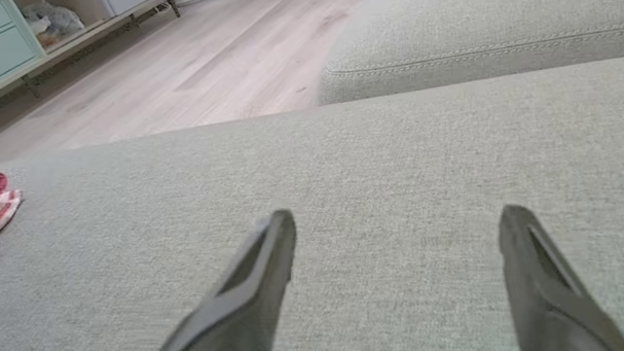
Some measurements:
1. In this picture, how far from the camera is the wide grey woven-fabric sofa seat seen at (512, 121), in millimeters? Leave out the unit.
257
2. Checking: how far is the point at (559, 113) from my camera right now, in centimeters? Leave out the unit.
24.8
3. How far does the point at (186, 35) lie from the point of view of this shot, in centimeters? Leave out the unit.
257.3
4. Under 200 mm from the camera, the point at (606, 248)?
Yes.
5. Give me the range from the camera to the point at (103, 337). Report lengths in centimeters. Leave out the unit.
22.4
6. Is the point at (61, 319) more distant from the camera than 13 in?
No.
